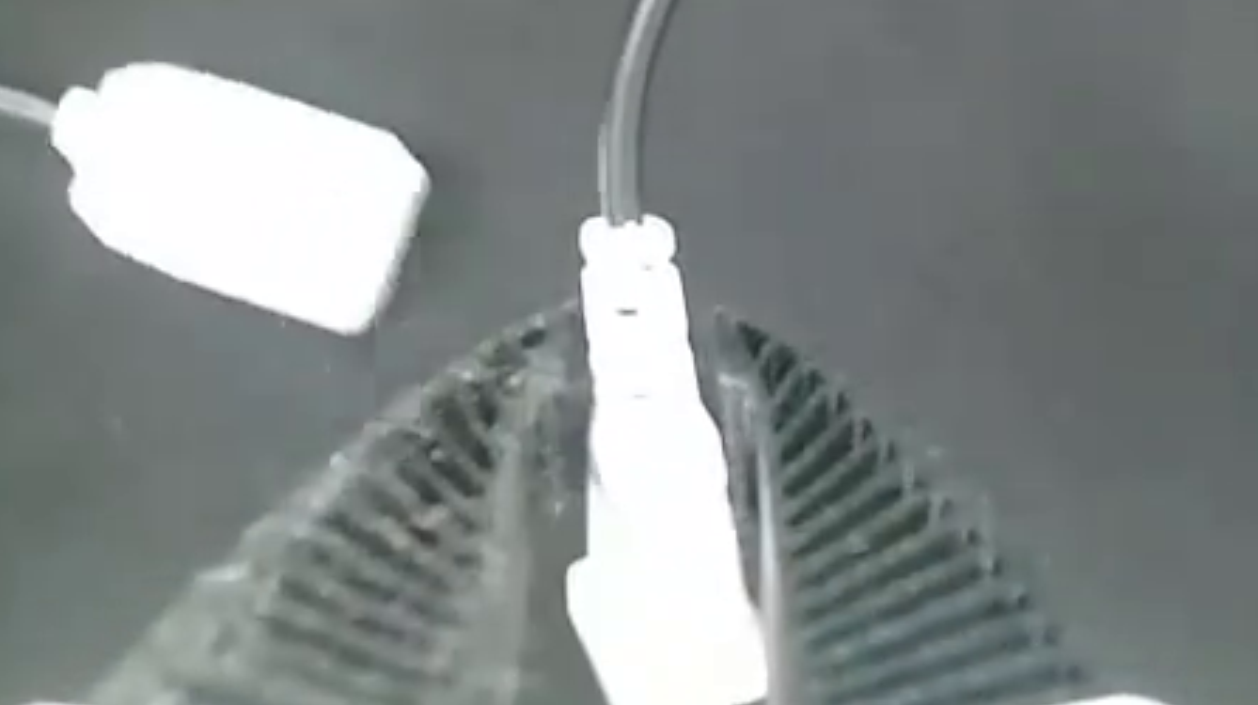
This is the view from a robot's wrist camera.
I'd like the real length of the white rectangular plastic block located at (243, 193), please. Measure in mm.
Roughly 63 mm.
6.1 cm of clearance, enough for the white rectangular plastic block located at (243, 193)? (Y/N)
Y
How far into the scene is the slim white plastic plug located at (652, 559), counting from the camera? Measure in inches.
Approximately 4.6 in.
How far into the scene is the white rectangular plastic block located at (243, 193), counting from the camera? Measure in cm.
Depth: 22.4 cm.
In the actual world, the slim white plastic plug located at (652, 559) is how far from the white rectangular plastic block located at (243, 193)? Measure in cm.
Somewhere around 13.5 cm.
